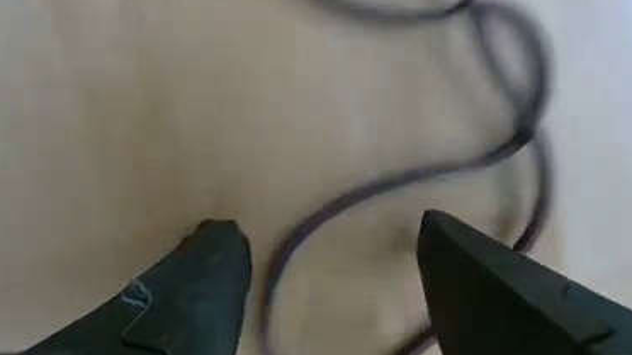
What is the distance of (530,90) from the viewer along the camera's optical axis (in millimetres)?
112

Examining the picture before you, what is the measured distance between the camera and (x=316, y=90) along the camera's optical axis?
101 millimetres

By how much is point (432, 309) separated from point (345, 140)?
0.113 ft

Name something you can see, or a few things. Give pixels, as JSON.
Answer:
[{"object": "black rubber band", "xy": [527, 135]}]

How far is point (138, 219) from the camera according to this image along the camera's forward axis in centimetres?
9.6

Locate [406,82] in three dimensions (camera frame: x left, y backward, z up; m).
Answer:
(-0.017, -0.105, 0.018)

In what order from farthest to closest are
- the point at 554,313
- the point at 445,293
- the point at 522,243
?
the point at 522,243, the point at 445,293, the point at 554,313

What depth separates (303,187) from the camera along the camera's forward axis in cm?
10.3

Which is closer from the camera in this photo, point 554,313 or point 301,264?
point 554,313

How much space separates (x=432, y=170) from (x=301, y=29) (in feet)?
0.12

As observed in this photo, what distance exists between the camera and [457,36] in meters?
0.11

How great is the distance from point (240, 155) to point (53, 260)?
37 millimetres

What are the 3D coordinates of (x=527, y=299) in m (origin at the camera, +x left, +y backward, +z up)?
(-0.027, -0.073, -0.015)

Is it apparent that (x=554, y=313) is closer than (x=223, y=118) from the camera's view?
Yes

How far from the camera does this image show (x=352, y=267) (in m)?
0.11

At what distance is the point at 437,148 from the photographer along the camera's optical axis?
0.356ft

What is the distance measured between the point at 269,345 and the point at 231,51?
5.5 cm

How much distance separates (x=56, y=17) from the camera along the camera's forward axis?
8.9 cm
